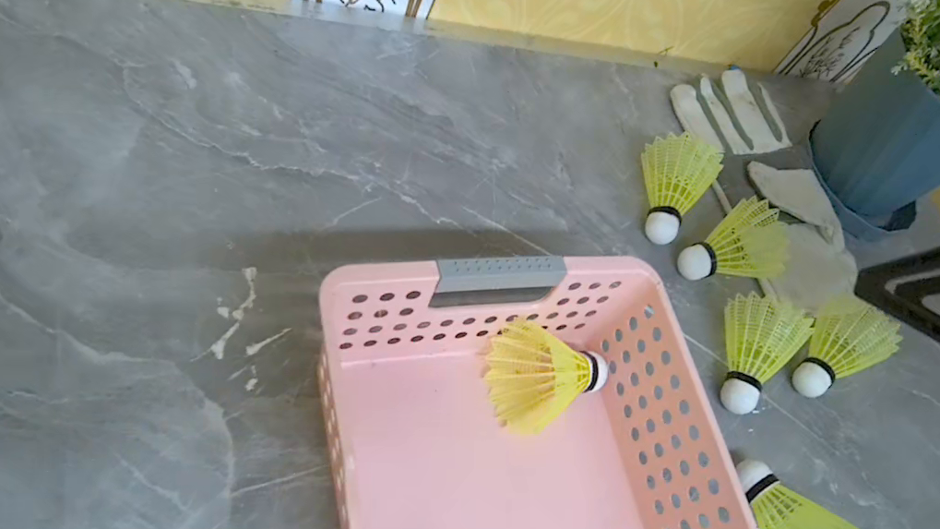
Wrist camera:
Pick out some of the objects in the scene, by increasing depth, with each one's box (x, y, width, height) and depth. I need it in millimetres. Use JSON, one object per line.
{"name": "yellow shuttlecock", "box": [485, 320, 124, 114], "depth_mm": 383}
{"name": "yellow shuttlecock", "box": [720, 295, 93, 120], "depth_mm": 455}
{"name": "yellow shuttlecock", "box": [676, 198, 112, 82], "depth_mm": 492}
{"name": "yellow shuttlecock", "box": [641, 134, 81, 111], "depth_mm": 498}

